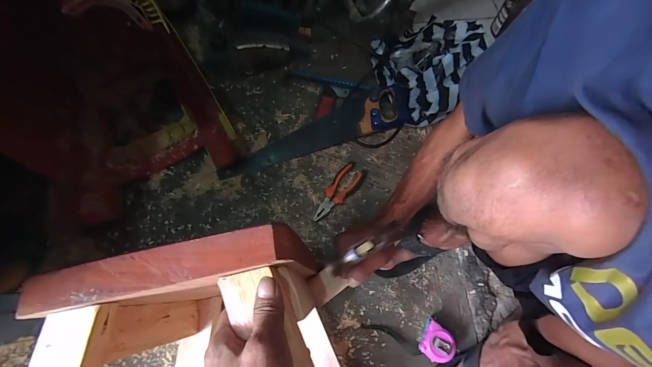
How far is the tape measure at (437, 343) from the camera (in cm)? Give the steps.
Opposite edges: (423, 330), (455, 356)
Actual span parallel to the image plane ≈ 7.6 cm
Apparent span = sqrt((455 - 423)^2 + (356 - 330)^2) = 41 px
Focal length ≈ 280 px
Depth = focal length * actual span / apparent span = 280 * 7.6 / 41 = 51.9 cm
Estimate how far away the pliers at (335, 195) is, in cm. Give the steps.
Opposite edges: (355, 164), (314, 214)
Actual span parallel to the image plane ≈ 14.8 cm
Apparent span = sqrt((355 - 314)^2 + (214 - 164)^2) = 65 px
Depth = focal length * actual span / apparent span = 280 * 14.8 / 65 = 63.8 cm
